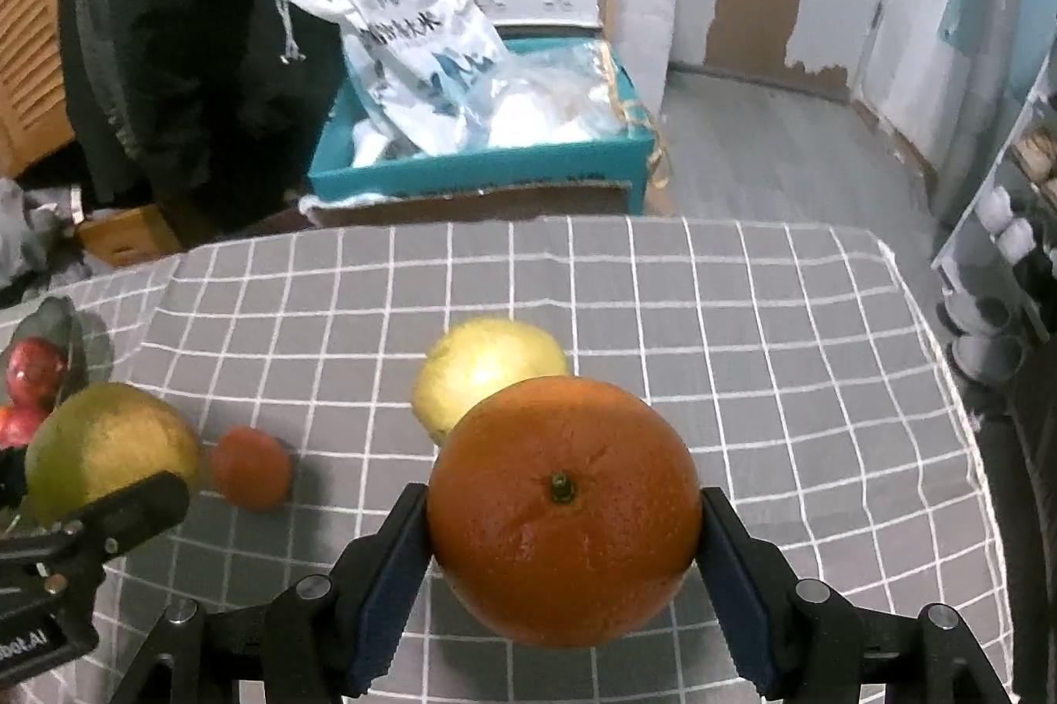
<question>What's the grasp width for the orange at (563, 508)? Reply in plain English.</question>
<answer>Around 0.059 m across.</answer>
<question>between the orange at (563, 508) and the small tangerine at (252, 466) which is further from camera
Reply in plain English.</question>
<answer>I think the small tangerine.</answer>
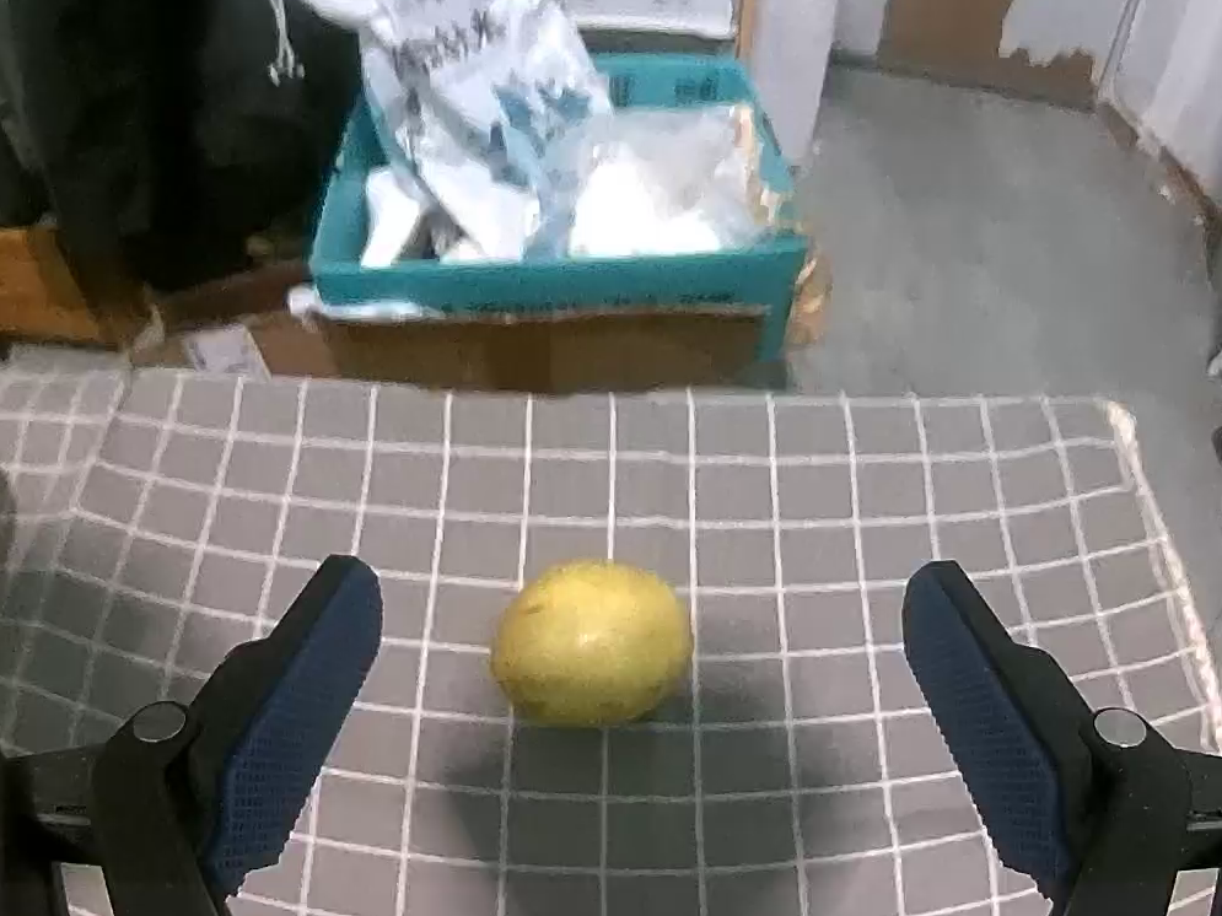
<question>What's the grasp width for the yellow mango at (591, 642)? Reply in plain English.</question>
<answer>Around 0.079 m across.</answer>
